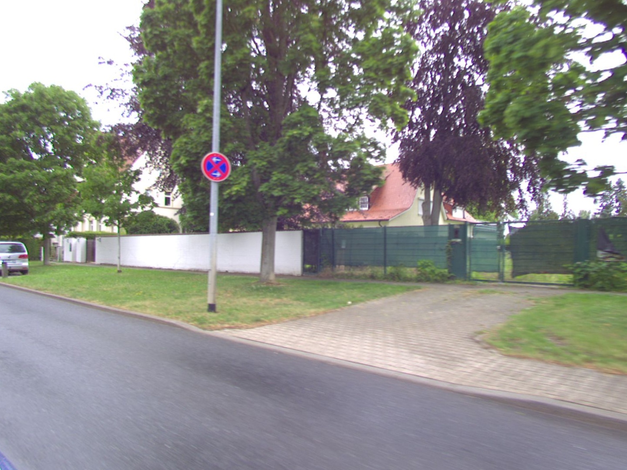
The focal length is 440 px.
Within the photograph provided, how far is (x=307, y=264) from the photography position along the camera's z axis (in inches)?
724

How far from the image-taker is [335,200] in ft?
36.8

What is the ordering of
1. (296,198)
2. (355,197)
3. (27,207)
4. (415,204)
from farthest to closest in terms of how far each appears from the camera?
(415,204), (27,207), (355,197), (296,198)

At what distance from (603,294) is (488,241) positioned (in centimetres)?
435

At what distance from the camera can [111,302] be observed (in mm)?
11397

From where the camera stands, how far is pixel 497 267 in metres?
13.0

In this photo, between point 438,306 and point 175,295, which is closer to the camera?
point 438,306

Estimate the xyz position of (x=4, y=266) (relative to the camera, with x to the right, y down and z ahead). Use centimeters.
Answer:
(-1452, 145, 2132)

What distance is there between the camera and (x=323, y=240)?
58.6 ft

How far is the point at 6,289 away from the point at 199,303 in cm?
991

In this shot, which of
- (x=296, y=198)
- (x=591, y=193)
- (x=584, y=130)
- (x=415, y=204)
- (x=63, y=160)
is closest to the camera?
(x=584, y=130)

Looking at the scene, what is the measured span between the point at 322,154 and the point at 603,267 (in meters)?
7.70

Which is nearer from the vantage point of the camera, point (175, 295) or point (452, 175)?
point (175, 295)

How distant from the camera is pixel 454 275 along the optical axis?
13694 mm

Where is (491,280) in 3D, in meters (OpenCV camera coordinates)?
(6.04, 1.50, 14.43)

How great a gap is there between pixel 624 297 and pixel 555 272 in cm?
329

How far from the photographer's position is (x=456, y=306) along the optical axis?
29.4ft

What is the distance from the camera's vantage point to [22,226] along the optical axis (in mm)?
26869

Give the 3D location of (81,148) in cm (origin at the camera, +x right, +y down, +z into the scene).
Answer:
(-1612, -589, 3137)

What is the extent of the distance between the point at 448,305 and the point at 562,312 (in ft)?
7.19

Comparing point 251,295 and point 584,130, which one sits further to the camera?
point 251,295

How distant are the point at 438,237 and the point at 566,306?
6.32 meters

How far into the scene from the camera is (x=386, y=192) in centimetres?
3695
